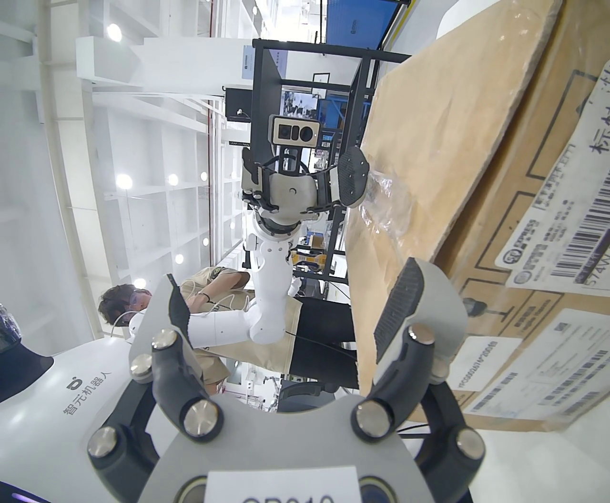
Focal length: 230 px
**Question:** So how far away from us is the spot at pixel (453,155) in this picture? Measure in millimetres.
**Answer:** about 114 millimeters

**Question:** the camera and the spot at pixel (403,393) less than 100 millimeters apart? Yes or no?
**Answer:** yes

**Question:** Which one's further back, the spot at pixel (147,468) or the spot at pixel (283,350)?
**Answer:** the spot at pixel (283,350)

